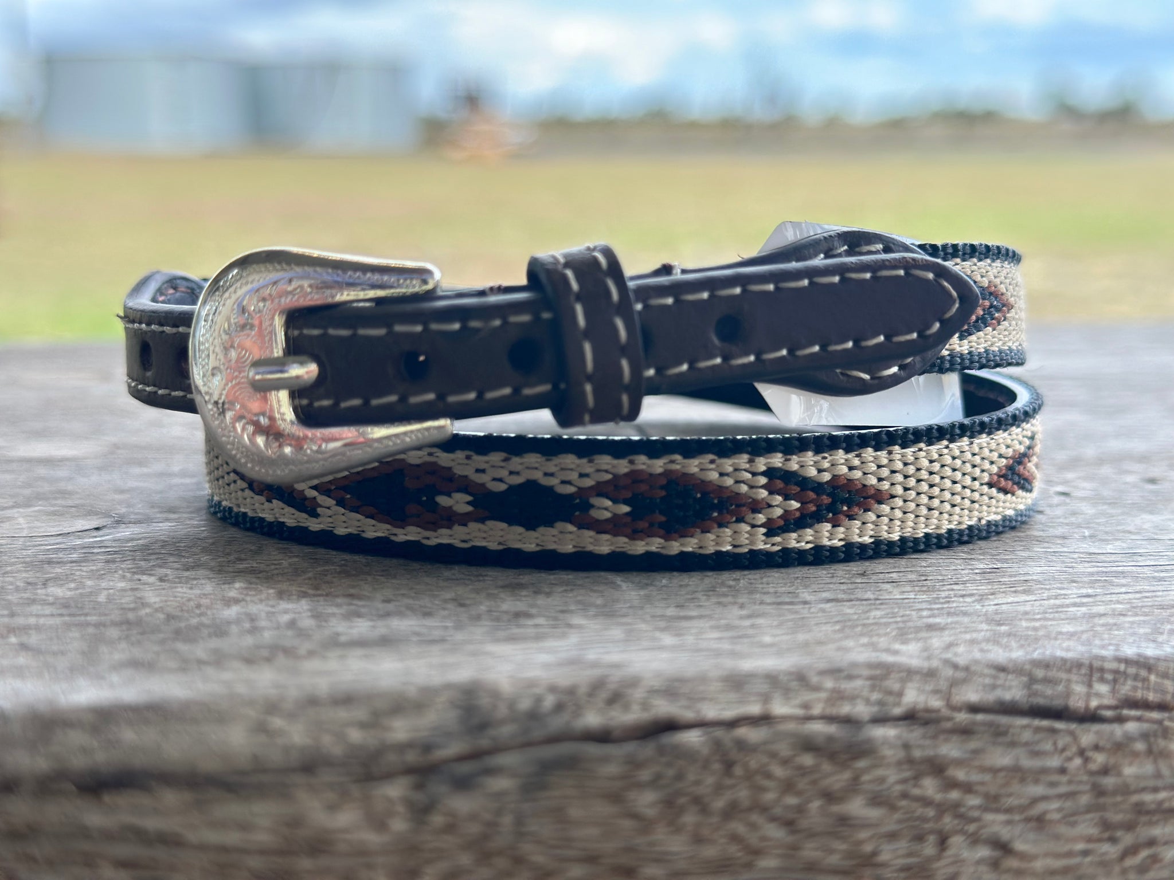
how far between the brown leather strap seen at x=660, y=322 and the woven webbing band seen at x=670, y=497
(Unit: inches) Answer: about 1.3 inches
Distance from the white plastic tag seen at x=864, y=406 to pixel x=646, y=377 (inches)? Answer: about 2.4 inches
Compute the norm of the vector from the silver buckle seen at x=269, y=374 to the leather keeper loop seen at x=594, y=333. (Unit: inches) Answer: about 2.0 inches
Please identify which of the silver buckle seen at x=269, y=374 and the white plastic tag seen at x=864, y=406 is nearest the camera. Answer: the silver buckle
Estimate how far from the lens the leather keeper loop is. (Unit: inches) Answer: about 10.1 inches
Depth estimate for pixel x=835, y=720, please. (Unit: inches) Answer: about 9.2 inches
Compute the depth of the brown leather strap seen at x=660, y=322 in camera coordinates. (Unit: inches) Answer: about 10.3 inches
